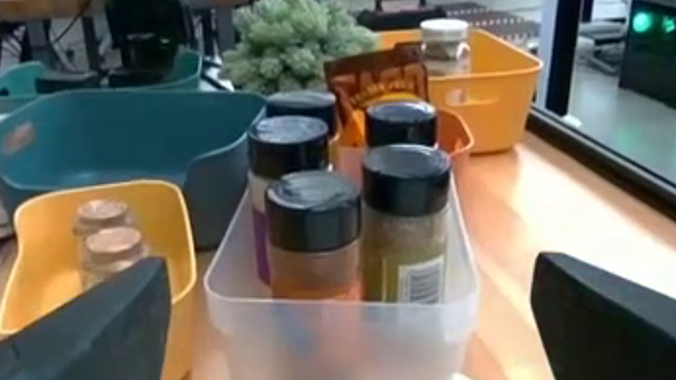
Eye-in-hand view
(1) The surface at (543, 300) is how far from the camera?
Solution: 10.6 cm
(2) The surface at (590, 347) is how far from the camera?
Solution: 9.1 cm
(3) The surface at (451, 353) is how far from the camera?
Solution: 28.7 cm
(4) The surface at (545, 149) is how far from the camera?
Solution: 61.2 cm
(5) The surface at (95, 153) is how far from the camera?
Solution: 55.8 cm
